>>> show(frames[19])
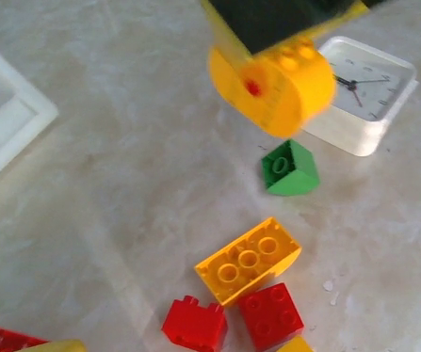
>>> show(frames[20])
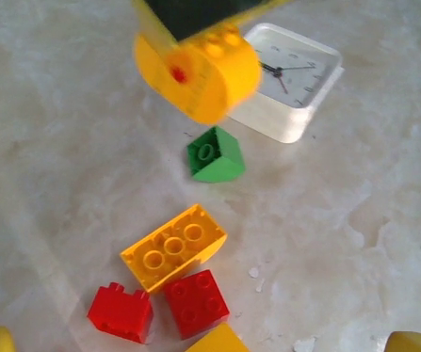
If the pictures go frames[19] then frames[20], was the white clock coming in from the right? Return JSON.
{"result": "yes"}

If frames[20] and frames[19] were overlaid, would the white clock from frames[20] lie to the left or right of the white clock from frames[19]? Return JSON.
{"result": "left"}

